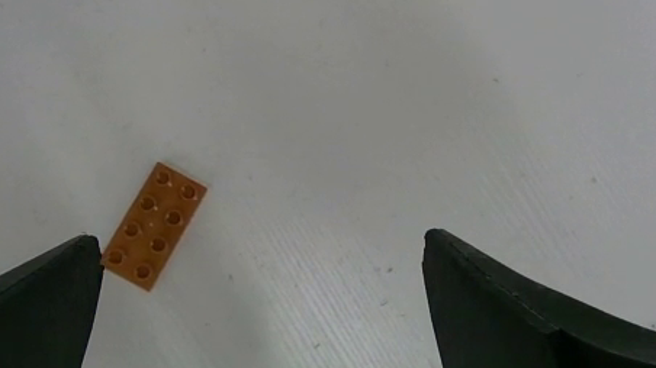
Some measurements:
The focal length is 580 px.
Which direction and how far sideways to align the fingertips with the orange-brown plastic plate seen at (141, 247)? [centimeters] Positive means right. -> -6.9
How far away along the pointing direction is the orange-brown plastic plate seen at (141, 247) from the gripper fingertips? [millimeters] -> 84
